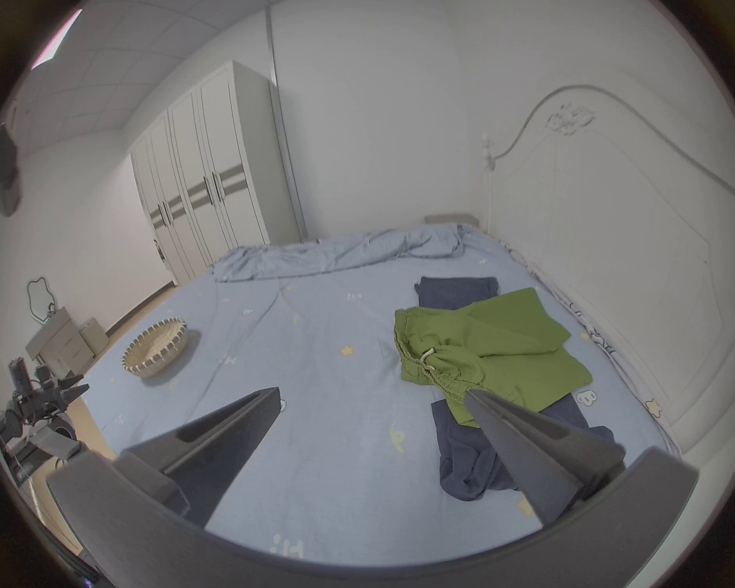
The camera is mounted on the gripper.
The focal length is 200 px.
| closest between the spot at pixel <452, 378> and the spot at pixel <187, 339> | The spot at pixel <452, 378>. |
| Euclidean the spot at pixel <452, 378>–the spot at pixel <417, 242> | 72.2 centimetres. |
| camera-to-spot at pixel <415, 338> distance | 41.5 centimetres. |
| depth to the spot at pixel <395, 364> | 41.0 centimetres. |
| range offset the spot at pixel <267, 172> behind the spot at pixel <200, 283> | 31.2 centimetres. |
